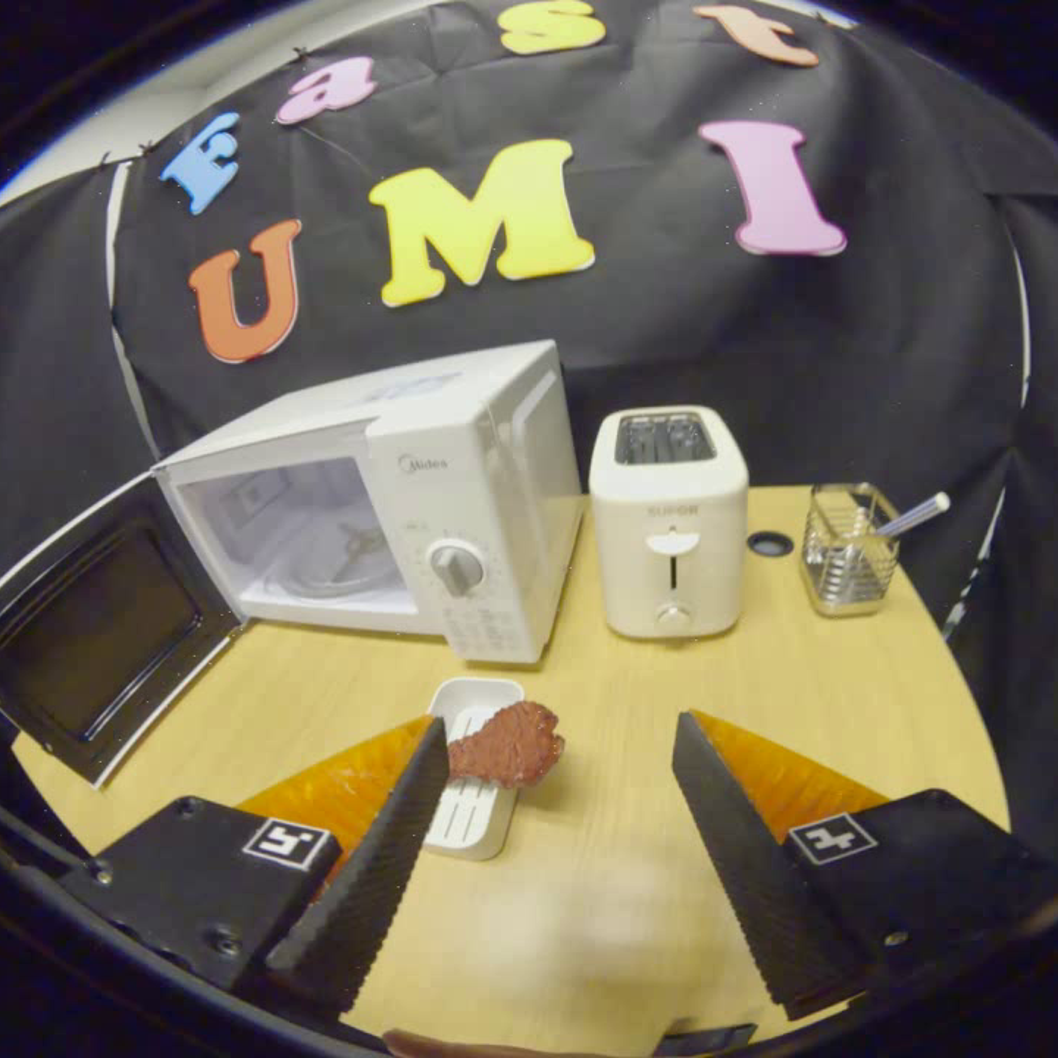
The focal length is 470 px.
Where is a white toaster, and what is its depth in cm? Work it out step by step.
Position in the image: (670, 465)
Endpoints: (594, 521), (745, 521)
Apparent size = 745 − 594 = 151 px
Physical size ≈ 11.6 cm
Depth = focal length × physical size / apparent size = 470 × 11.6 / 151 = 36.1 cm
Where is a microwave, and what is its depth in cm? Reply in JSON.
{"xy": [401, 512], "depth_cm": 31.8}
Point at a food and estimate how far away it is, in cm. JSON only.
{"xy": [507, 754], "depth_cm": 23.5}
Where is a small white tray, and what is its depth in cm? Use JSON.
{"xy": [468, 832], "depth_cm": 23.2}
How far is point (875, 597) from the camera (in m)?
0.373
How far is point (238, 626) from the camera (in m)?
0.498
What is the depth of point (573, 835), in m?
0.251
